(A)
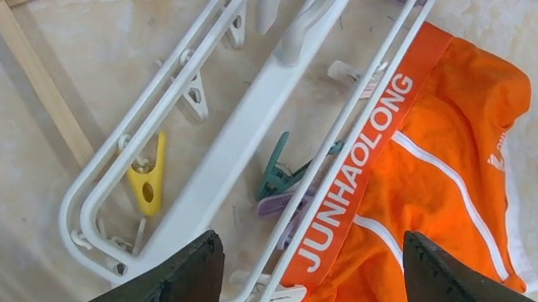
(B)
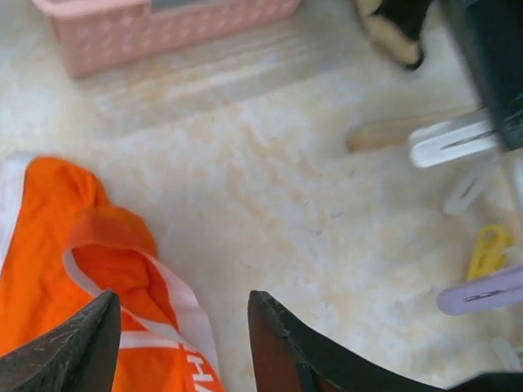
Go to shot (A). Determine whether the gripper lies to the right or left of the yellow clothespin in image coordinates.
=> Right
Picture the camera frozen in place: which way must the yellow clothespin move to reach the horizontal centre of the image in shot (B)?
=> Left
